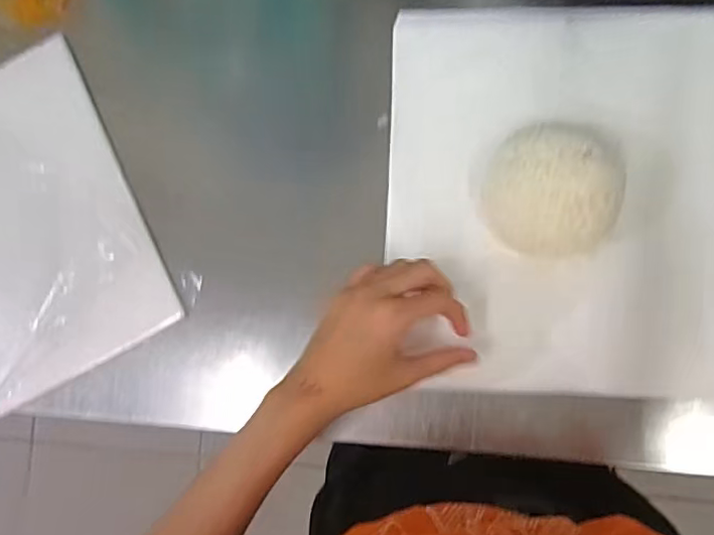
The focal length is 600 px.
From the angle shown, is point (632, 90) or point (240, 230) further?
point (240, 230)

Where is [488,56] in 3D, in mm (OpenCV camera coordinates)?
(98, -154, 469)

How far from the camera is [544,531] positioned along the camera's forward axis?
311 mm

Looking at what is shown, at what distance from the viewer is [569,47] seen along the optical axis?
18.02 inches

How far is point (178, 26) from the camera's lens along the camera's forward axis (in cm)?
66.9

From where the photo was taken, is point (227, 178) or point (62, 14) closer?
point (62, 14)

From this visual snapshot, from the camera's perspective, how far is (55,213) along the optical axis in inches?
18.90

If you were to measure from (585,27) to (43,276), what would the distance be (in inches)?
17.63

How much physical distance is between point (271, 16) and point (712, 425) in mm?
610

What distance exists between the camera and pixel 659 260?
42.7 centimetres

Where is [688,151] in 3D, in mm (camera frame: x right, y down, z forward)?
(232, -79, 436)

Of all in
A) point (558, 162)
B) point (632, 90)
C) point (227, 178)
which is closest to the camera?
point (558, 162)

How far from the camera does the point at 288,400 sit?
0.365m

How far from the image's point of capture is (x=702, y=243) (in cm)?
42.7

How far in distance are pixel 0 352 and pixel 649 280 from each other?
488 mm

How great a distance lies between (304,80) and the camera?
781mm

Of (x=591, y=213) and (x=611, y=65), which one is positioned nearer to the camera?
(x=591, y=213)

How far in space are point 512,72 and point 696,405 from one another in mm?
274

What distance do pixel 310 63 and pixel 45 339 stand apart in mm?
481

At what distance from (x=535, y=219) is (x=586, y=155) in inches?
2.00

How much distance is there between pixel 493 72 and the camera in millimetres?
466

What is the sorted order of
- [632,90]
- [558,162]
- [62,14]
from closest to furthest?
[558,162] < [632,90] < [62,14]

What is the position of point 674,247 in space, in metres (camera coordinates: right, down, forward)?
(0.222, -0.012, 0.428)
